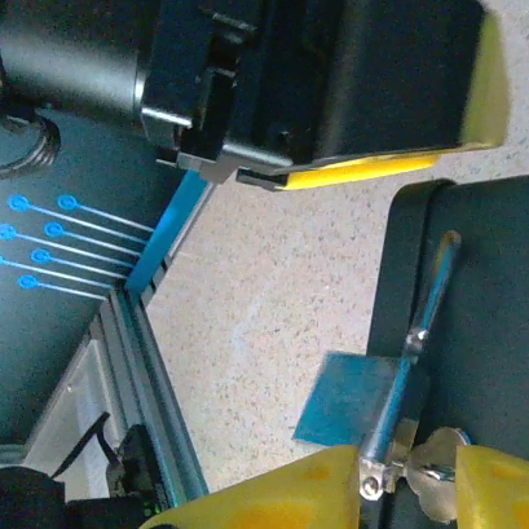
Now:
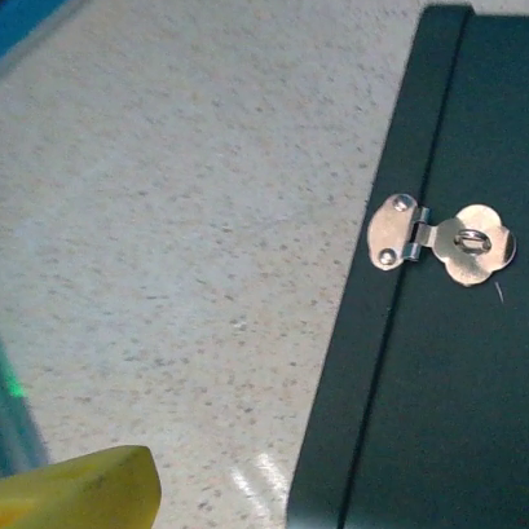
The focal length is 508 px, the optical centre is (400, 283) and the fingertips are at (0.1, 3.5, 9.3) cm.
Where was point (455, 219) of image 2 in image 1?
[426, 444]
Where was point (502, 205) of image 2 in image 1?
[471, 423]
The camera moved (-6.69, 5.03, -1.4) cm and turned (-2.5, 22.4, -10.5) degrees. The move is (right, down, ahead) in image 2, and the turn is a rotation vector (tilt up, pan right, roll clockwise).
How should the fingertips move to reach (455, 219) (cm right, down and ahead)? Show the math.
Same point in image 1: (426, 444)
Lens distortion: small
Corrected for the turn = (426, 444) rotated by (2.5, -22.4, 10.5) degrees = (192, 413)
Disparity in x = 192 - 455 = -263 px
Pixels from centre = 192 - 400 = -208 px
Depth = (focal length · move right - pixels from centre · move ahead) / disparity = (508 · (-6.69) - (-208) · (-1.4)) / (-263) = (-3398.52 - 291.2) / (-263) = -3689.72 / (-263) = 14.0 cm
Right of the camera = (x - centre x) · depth / focal length = (455 - 400) · 14.0 / 508 = 1.5 cm
Down from the camera = (y - centre y) · depth / focal length = (219 - 283) · 14.0 / 508 = -1.8 cm
Offset = (right, down, depth) - fingertips = (1.5, -1.8, 14.0) - (0.1, 3.5, 9.3) = (1.4, -5.3, 4.7) cm
Between the fingers? no
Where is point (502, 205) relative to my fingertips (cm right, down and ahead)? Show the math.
Same point in image 1: (471, 423)
Lens distortion: small
Corrected for the turn = (471, 423) rotated by (2.5, -22.4, 10.5) degrees = (245, 396)
Disparity in x = 245 - 502 = -257 px
Pixels from centre = 245 - 400 = -155 px
Depth = (focal length · move right - pixels from centre · move ahead) / disparity = (508 · (-6.69) - (-155) · (-1.4)) / (-257) = (-3398.52 - 217) / (-257) = -3615.52 / (-257) = 14.1 cm
Right of the camera = (x - centre x) · depth / focal length = (502 - 400) · 14.1 / 508 = 2.8 cm
Down from the camera = (y - centre y) · depth / focal length = (205 - 283) · 14.1 / 508 = -2.2 cm
Offset = (right, down, depth) - fingertips = (2.8, -2.2, 14.1) - (0.1, 3.5, 9.3) = (2.7, -5.7, 4.8) cm
Between the fingers? no
